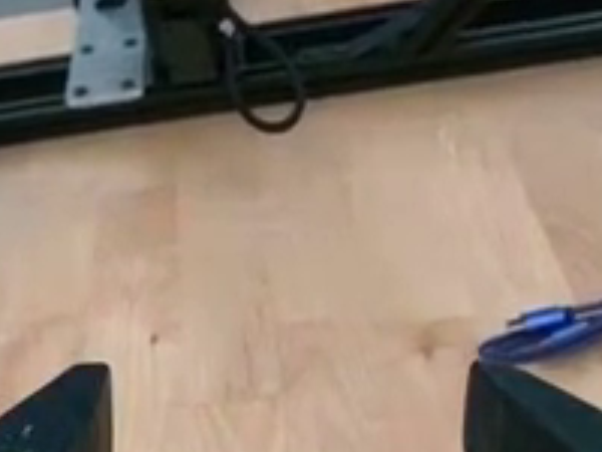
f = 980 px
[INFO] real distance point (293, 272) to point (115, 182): 13.8 cm
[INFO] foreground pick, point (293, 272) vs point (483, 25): Point (293, 272)
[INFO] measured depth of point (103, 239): 53.2 cm
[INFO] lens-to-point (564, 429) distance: 8.8 cm
